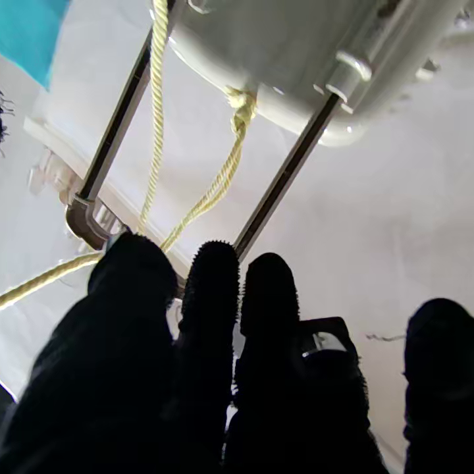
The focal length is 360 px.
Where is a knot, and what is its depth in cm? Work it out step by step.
Pixel: (242, 99)
Opposite edges: (240, 90), (246, 128)
Span in the image = sqrt((246 - 240)^2 + (128 - 90)^2) = 38 px
Real span ≈ 2.3 cm
Distance = focal length * real span / span in the image = 360 * 2.3 / 38 = 21.8 cm
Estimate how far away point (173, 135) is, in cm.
61.3
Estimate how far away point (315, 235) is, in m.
0.484
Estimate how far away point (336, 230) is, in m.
0.471
